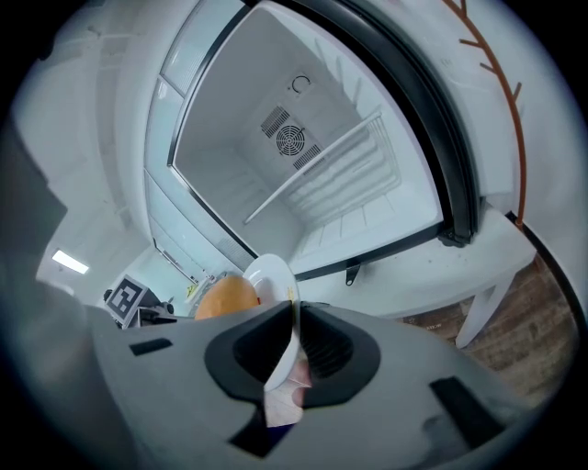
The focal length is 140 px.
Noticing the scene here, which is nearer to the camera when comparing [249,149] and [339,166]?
[339,166]

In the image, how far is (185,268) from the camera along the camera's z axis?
273.0cm

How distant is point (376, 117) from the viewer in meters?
0.143

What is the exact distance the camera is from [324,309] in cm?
8.7

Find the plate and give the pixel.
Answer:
[271, 273]

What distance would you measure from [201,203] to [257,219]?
153 mm

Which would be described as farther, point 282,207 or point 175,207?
point 175,207

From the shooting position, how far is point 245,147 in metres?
0.389

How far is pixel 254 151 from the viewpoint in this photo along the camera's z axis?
0.392 meters

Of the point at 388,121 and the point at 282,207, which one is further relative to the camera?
the point at 282,207

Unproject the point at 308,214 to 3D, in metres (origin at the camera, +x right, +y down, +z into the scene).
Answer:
(0.047, -0.064, 0.471)

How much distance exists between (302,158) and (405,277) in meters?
0.373

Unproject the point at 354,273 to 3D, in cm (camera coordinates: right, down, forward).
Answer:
(11.5, 7.8, 25.0)

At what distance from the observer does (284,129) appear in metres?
0.321

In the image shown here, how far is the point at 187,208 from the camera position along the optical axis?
47.98 inches

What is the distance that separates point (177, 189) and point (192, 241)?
0.816m

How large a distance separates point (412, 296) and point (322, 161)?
1.195 feet

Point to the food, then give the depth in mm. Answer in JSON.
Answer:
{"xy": [224, 298], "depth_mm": 115}

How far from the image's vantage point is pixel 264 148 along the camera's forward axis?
37.7 centimetres
